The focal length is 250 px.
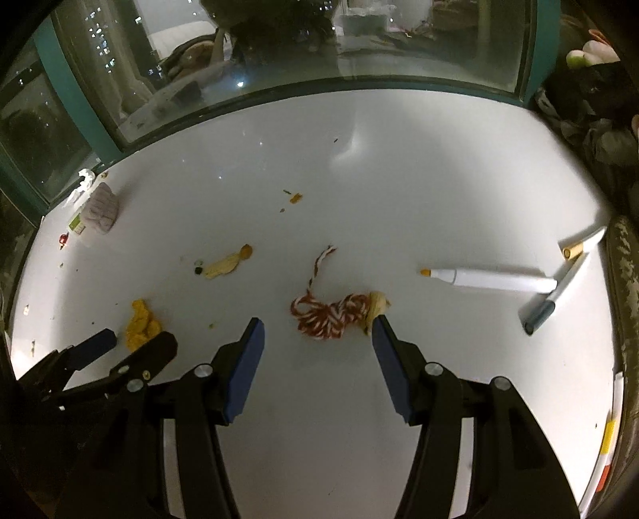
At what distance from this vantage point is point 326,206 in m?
0.188

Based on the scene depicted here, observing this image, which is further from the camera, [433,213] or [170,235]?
[170,235]

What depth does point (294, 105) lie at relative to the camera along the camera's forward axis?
0.290 metres

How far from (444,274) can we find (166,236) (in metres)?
0.238

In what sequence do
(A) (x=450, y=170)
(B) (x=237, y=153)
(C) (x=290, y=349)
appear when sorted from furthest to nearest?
(B) (x=237, y=153) → (A) (x=450, y=170) → (C) (x=290, y=349)

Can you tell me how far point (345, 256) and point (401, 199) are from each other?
69mm

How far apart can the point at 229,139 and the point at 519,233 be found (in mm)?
334

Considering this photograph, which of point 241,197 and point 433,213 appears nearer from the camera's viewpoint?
point 433,213

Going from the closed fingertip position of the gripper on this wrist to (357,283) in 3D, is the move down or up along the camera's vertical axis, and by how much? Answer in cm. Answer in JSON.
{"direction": "up", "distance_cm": 2.4}

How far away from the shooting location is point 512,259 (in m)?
0.140

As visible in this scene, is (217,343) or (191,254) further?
(191,254)

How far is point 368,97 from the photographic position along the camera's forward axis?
0.278 metres

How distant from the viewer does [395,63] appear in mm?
264

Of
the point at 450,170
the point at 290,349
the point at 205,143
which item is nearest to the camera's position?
the point at 290,349

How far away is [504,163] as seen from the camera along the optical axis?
188 millimetres

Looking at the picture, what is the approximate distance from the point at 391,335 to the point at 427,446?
0.185 ft

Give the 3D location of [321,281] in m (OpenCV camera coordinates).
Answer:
(0.003, 0.011, 0.158)

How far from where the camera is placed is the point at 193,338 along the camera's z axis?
0.150 metres

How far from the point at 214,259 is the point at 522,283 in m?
0.232

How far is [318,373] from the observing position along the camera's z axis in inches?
5.11

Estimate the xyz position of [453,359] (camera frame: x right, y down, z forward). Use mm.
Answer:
(80, 56, 119)

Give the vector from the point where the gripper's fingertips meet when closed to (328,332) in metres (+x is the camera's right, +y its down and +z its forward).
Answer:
(0.006, 0.002, 0.006)

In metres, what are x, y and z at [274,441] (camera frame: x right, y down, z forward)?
(-0.024, 0.102, 0.112)

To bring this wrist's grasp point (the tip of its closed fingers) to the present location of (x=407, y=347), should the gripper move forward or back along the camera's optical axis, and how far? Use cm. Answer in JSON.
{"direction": "back", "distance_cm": 3.9}

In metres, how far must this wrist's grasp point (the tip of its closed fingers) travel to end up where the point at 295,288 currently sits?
0.039

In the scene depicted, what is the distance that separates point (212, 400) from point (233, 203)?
177 mm

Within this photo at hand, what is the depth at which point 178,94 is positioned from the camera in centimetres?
28.7
